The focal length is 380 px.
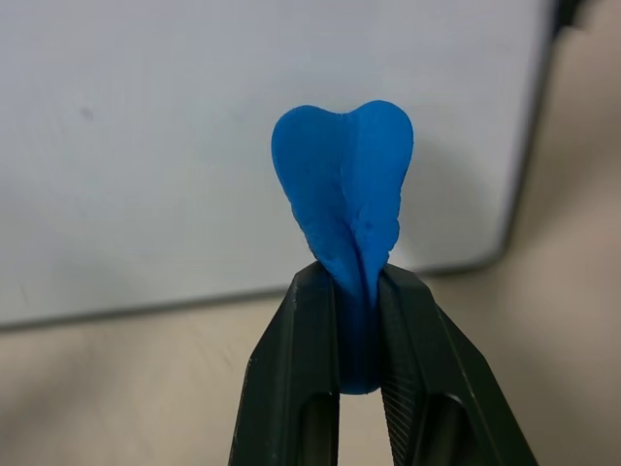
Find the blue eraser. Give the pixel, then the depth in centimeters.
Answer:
[344,185], 9.3 centimeters

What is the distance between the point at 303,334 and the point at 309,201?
1.38 inches

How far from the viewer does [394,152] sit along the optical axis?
9.5 centimetres

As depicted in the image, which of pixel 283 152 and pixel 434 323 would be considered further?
pixel 283 152

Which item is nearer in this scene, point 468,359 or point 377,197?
point 468,359

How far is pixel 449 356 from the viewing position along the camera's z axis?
2.58 inches

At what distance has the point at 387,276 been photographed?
83 millimetres

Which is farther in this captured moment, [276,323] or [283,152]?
[283,152]

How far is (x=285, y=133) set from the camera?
0.098m

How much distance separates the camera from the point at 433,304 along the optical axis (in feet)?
0.249

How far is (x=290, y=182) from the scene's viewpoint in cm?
9.4

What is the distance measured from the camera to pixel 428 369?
0.062 meters

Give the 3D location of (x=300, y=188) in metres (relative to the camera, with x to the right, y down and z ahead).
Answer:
(-0.001, -0.011, 0.093)

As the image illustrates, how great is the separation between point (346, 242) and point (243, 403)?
0.131 feet

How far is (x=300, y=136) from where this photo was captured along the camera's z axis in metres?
0.097

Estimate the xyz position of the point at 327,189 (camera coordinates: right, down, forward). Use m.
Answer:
(0.005, -0.010, 0.092)

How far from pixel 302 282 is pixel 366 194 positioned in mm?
26
